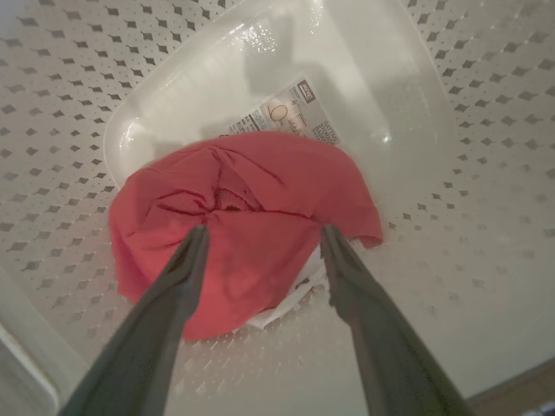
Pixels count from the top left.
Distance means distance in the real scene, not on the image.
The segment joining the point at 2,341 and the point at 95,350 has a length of 5.0 cm.
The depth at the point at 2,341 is 14.5 cm.
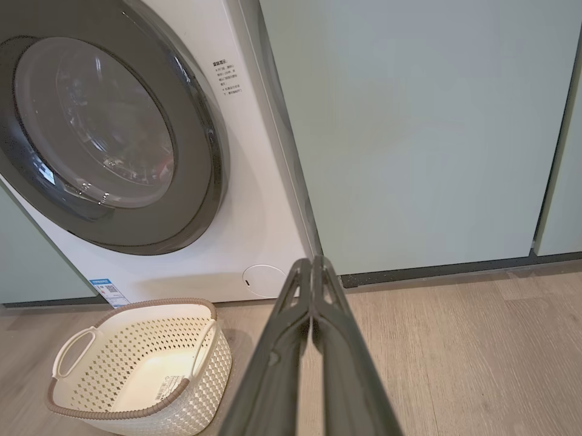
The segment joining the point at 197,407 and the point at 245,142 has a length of 44.3 cm.
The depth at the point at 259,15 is 39.5 cm.
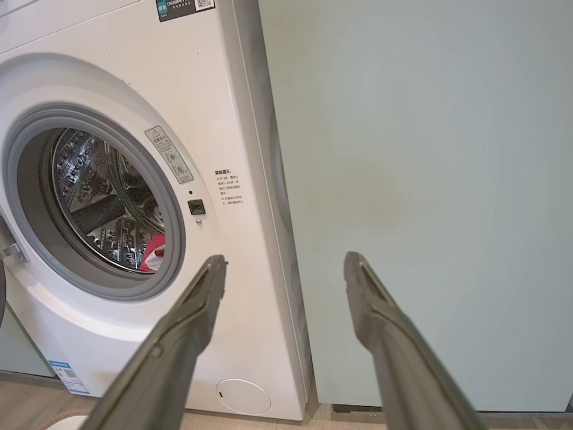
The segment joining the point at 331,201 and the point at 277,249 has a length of 10.6 cm.
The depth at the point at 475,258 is 37.3 cm.
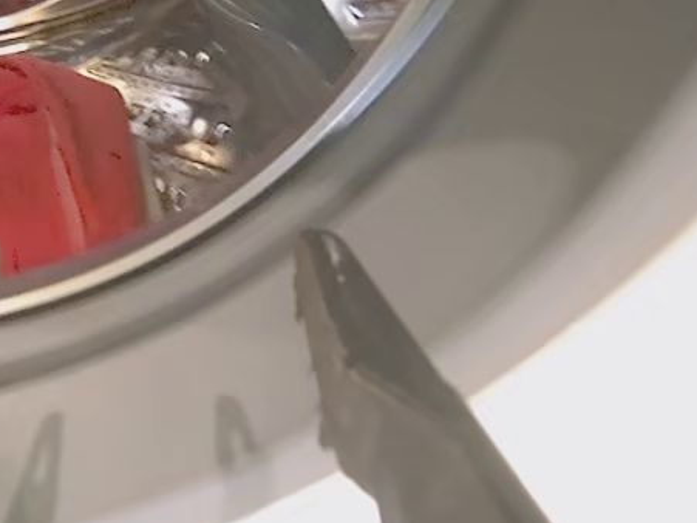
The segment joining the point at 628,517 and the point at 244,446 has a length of 8.6 cm.
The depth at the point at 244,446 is 17.8 cm.
